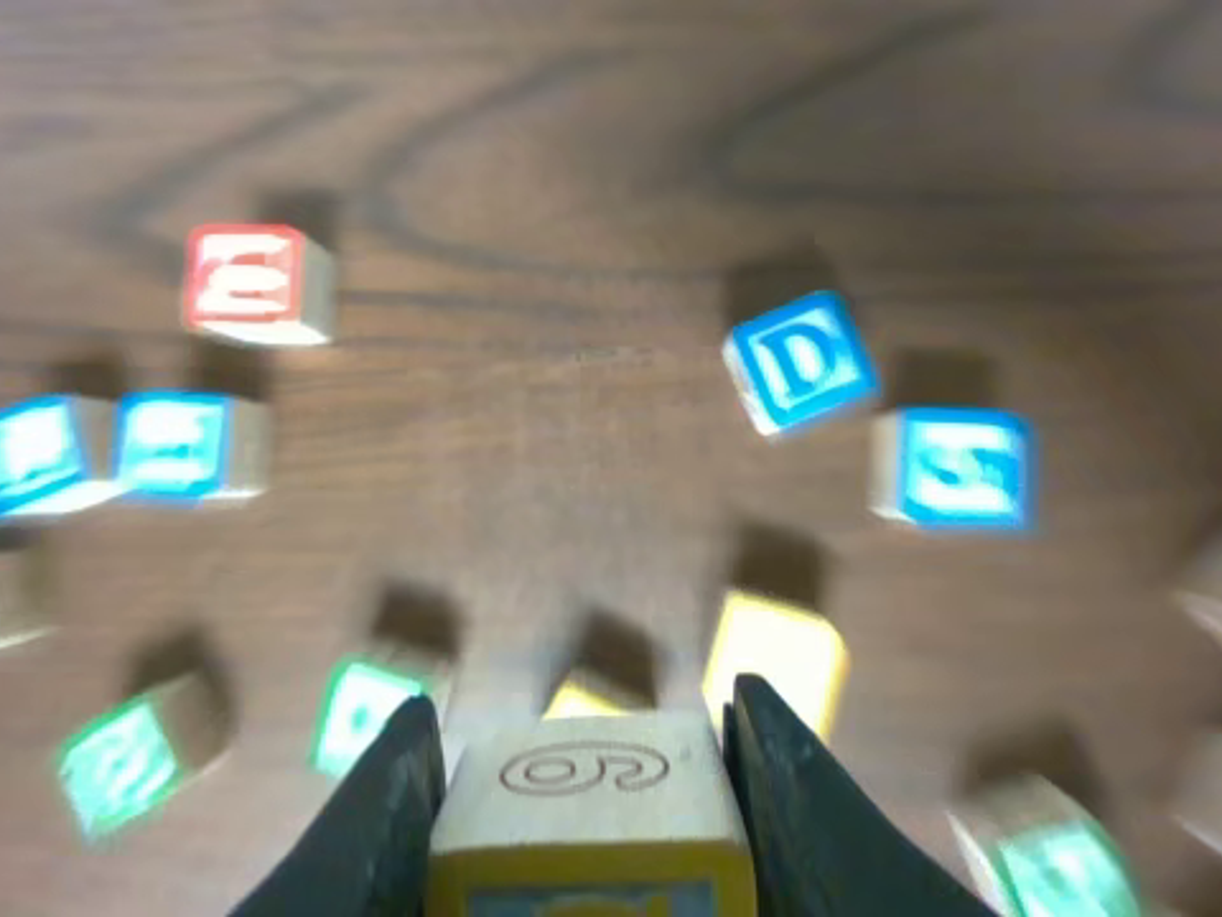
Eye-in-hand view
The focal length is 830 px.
**Question:** Switching sharp focus from the yellowish block at (x=589, y=826) to the red-framed cube at (x=260, y=301), should the focus distance move nearer or farther?
**Answer:** farther

**Question:** If you cut out the blue block at (x=793, y=355) and the red-framed cube at (x=260, y=301) and pasted them in a row keeping their left-to-right order, which would be leftmost, the red-framed cube at (x=260, y=301) or the blue block at (x=793, y=355)?
**Answer:** the red-framed cube

**Question:** Should a rope on the red-framed cube at (x=260, y=301) be pulled rightwards to centre it in the frame?
**Answer:** yes

**Question:** Does moving the blue block at (x=793, y=355) a short way to the left in the image take it farther from the yellowish block at (x=589, y=826)?
**Answer:** no

**Question:** Suppose a depth-based mist overlay is applied to the picture. Which of the blue block at (x=793, y=355) or the yellowish block at (x=589, y=826) would be hidden less by the mist?
**Answer:** the yellowish block

